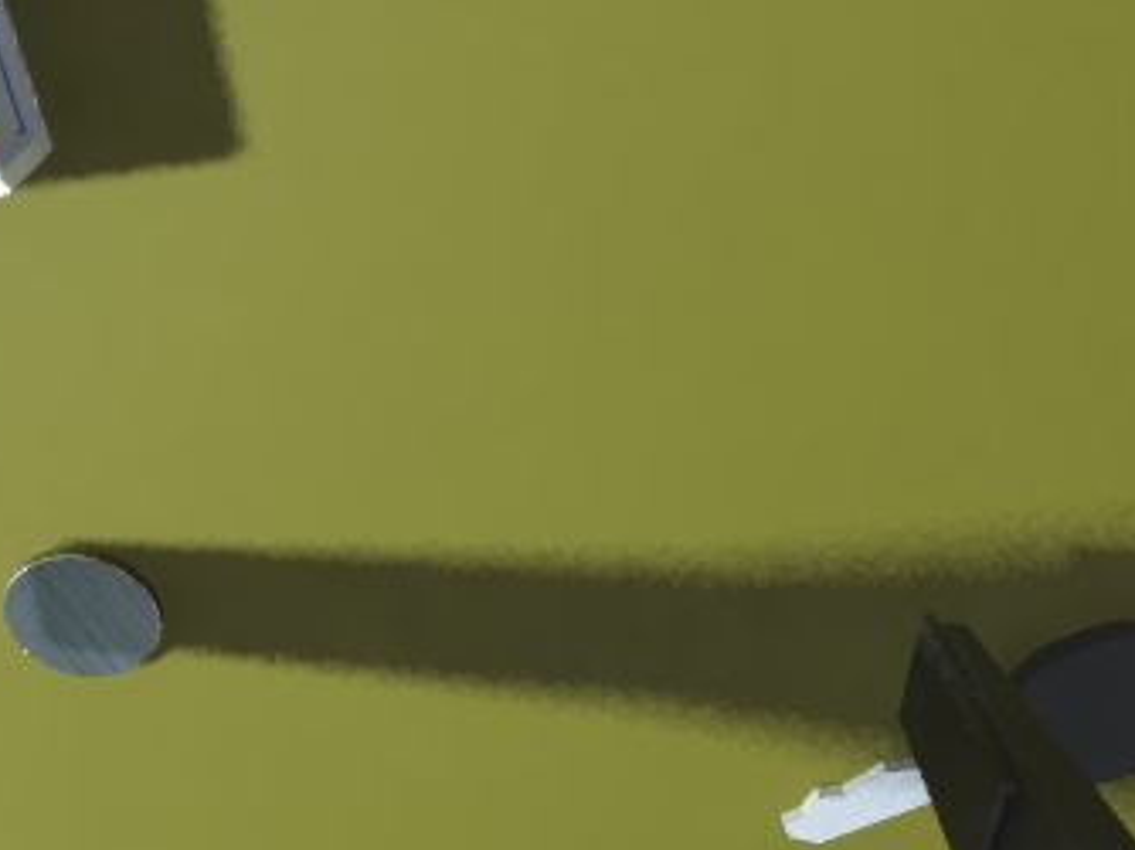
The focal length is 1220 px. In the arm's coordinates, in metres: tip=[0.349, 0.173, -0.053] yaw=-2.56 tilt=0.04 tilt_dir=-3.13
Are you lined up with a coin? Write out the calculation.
Coin: at (83, 613)
Spot straight below the gripper: (414, 579)
Gap right in the picture: about -0.039 m
Gap up in the picture: about -0.004 m
Picture right, in the arm's axes = (cos(yaw), sin(yaw)) = (cos(-2.56), sin(-2.56)) = (-0.836, -0.549)
Picture up, in the arm's axes = (-sin(yaw), cos(yaw)) = (0.549, -0.836)
Move = gap right * picture right + gap up * picture up = -0.039 * (-0.836, -0.549) + (-0.004) * (0.549, -0.836) = (0.030, 0.025) m
New position = tip + move = (0.349, 0.173) + (0.030, 0.025) = (0.379, 0.198) m
Distance to move = sqrt(0.030^2 + 0.025^2) = 0.039 m
Lined up (within 0.02 m)? 0.039 >= 0.02, so no
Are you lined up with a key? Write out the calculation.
Key: at (1075, 698)
Spot straight below the gripper: (414, 579)
Gap right in the picture: about 0.082 m
Gap up in the picture: about -0.017 m
Picture right, in the arm's axes = (cos(yaw), sin(yaw)) = (cos(-2.56), sin(-2.56)) = (-0.836, -0.549)
Picture up, in the arm's axes = (-sin(yaw), cos(yaw)) = (0.549, -0.836)
Move = gap right * picture right + gap up * picture up = 0.082 * (-0.836, -0.549) + (-0.017) * (0.549, -0.836) = (-0.078, -0.031) m
New position = tip + move = (0.349, 0.173) + (-0.078, -0.031) = (0.271, 0.142) m
Distance to move = sqrt((-0.078)^2 + (-0.031)^2) = 0.084 m
Lined up (within 0.02 m)? 0.084 >= 0.02, so no
